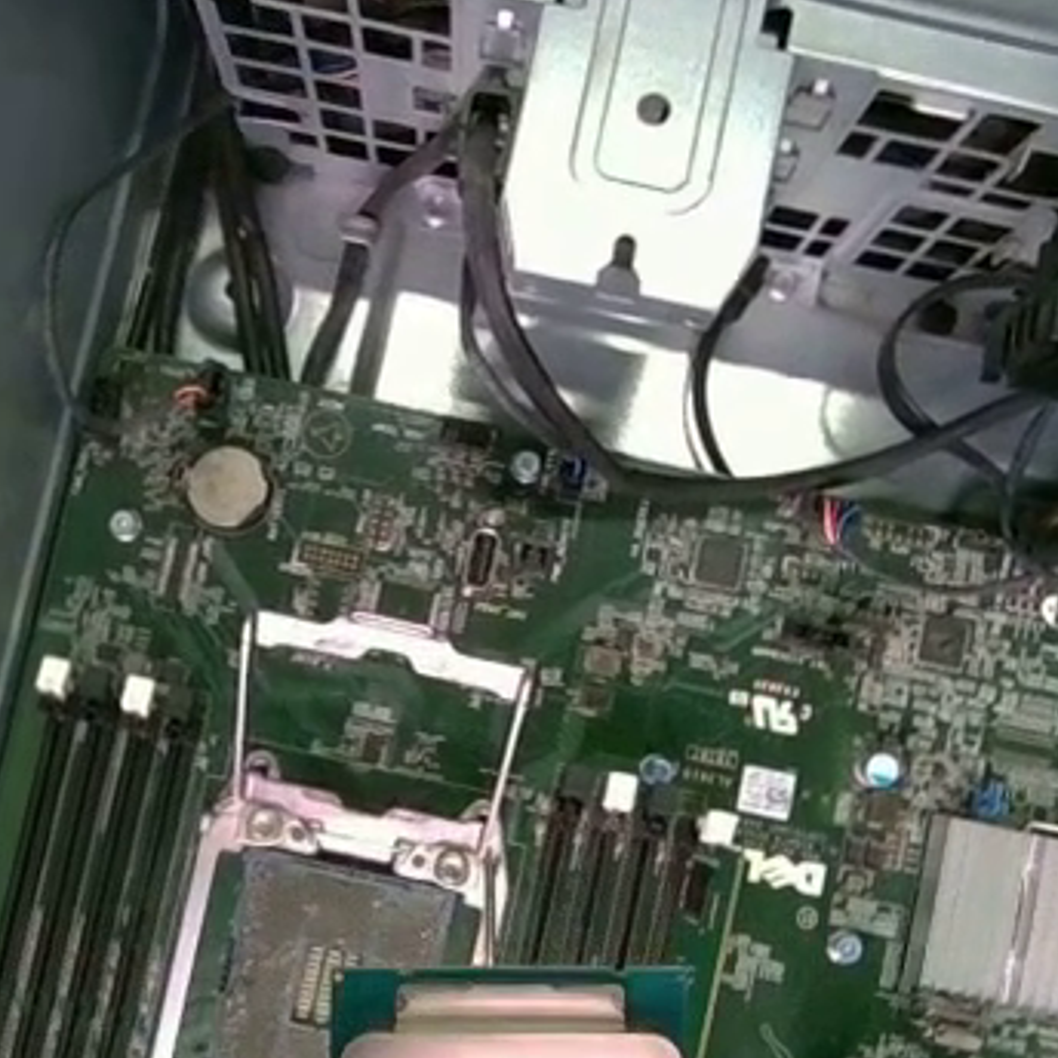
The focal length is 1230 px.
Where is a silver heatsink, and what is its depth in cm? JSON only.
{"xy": [1019, 908], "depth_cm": 28.8}
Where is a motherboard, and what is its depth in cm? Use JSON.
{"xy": [385, 693], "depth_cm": 30.1}
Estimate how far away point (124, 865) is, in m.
0.296
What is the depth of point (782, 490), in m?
0.296
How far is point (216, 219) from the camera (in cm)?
32.5
